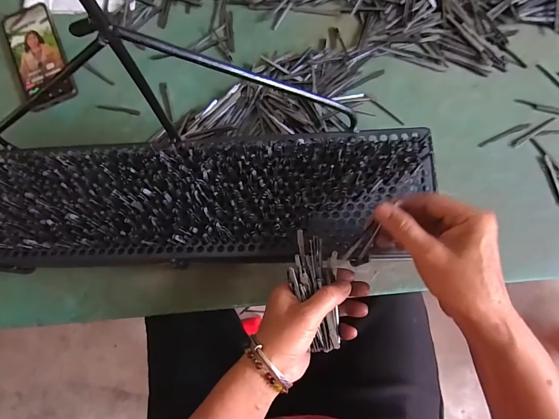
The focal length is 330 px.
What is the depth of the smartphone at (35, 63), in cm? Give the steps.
Edge pixels: (21, 9), (55, 104)
True span across the line of sight ≈ 15.1 cm
Span in the image = sqrt((55 - 21)^2 + (104 - 9)^2) = 101 px
Depth = focal length * true span / span in the image = 330 * 15.1 / 101 = 49.3 cm
